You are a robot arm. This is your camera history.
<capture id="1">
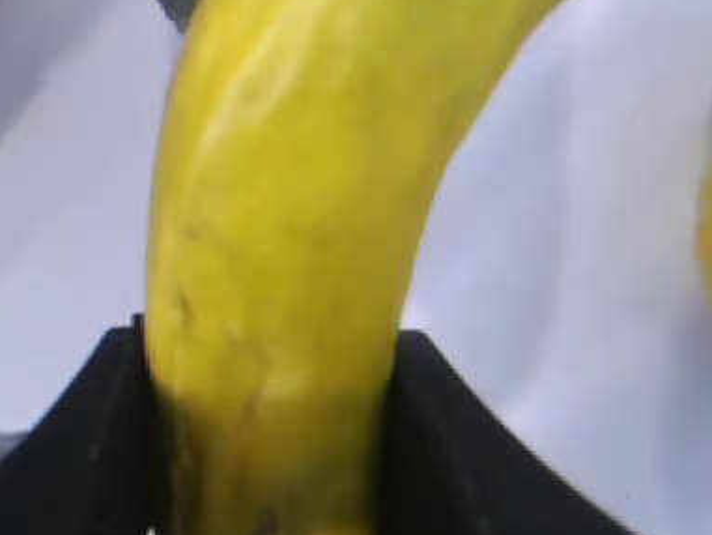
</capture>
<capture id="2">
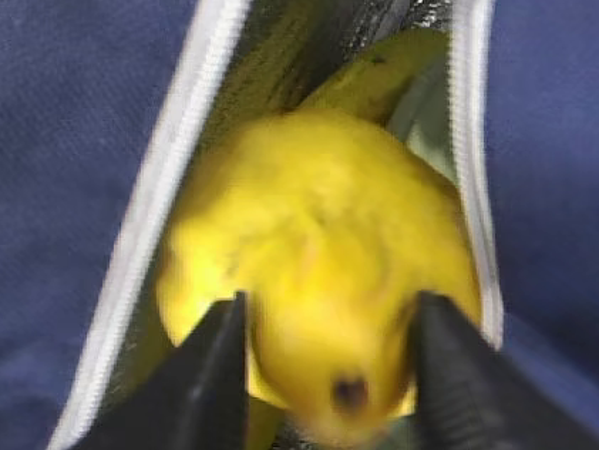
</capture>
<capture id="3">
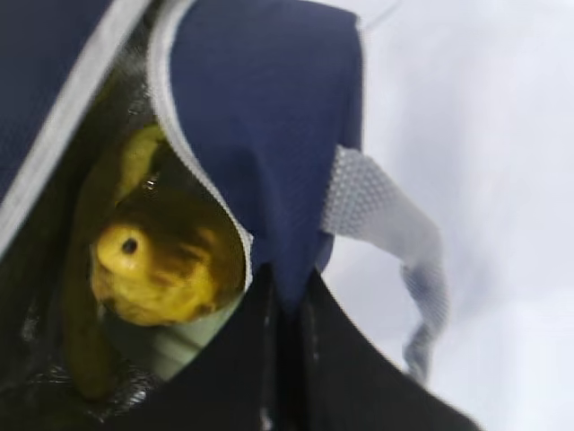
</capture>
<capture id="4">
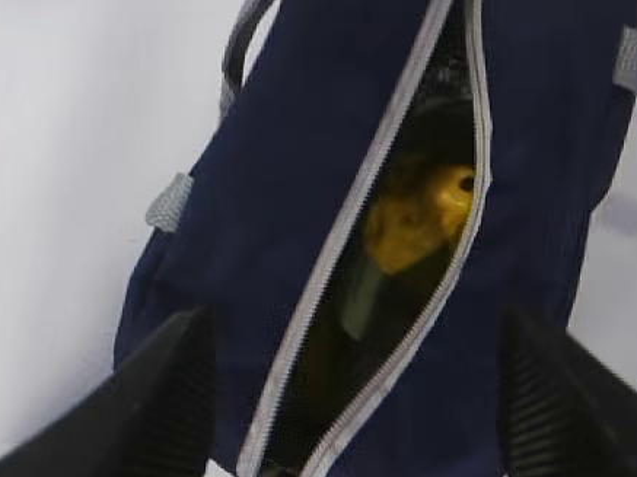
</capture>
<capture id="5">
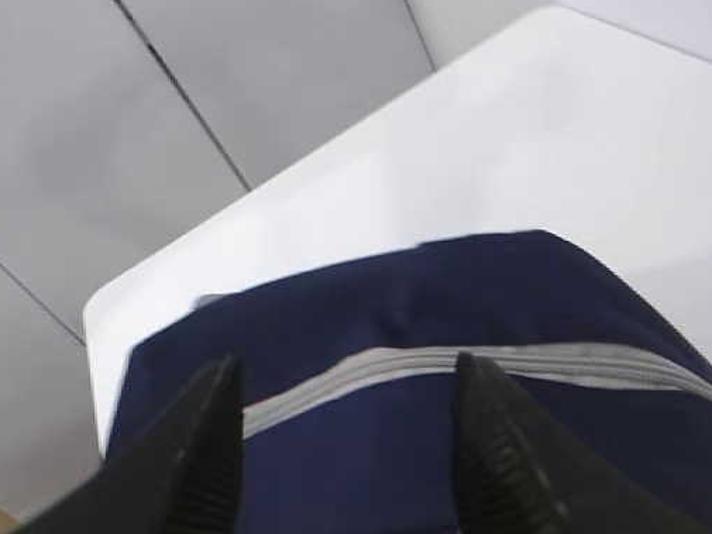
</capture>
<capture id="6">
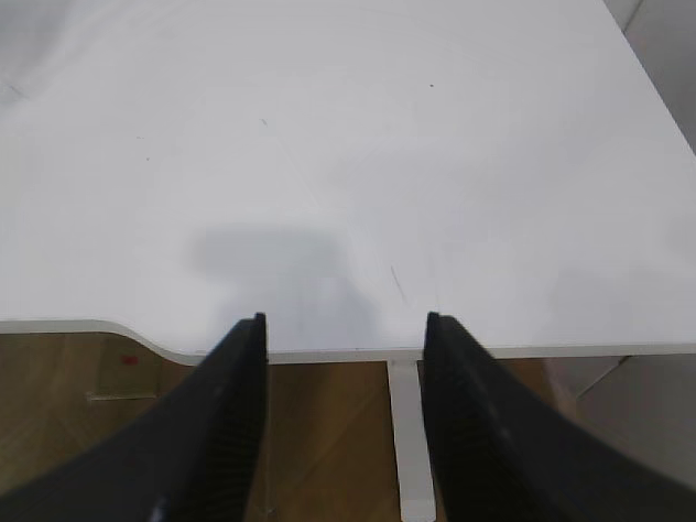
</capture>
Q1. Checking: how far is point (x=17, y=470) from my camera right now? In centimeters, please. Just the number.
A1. 105.2

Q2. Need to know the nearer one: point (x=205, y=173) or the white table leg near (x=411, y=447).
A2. point (x=205, y=173)

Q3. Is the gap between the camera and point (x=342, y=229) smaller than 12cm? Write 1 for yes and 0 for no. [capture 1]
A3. 1

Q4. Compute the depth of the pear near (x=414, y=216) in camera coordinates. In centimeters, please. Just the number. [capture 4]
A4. 30.2

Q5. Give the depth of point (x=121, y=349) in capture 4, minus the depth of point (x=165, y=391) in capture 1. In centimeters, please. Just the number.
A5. 14.0

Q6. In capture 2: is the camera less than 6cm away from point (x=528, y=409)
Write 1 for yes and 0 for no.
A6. 0

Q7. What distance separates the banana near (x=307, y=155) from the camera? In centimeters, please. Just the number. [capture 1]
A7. 8.6

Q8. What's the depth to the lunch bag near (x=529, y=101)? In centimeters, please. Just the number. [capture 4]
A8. 22.9

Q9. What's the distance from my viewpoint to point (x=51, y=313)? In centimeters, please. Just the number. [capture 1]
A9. 25.1

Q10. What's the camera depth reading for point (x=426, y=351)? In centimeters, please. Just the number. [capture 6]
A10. 11.7

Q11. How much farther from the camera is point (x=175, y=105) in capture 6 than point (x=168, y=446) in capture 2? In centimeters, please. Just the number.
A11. 35.5

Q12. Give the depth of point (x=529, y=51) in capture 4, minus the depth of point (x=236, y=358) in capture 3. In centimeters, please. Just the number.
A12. 15.5

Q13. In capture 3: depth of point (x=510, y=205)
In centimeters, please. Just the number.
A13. 32.7

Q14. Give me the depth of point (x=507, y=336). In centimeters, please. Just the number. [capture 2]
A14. 14.0

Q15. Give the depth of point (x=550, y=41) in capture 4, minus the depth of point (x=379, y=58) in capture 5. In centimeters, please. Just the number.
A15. -103.2

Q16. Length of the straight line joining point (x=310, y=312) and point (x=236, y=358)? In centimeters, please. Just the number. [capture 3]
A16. 2.1

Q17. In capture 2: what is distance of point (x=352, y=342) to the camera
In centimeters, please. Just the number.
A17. 11.4

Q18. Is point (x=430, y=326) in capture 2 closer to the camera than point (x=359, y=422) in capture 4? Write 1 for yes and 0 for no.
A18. 1

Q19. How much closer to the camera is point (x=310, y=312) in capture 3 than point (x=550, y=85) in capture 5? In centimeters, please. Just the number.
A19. 60.0

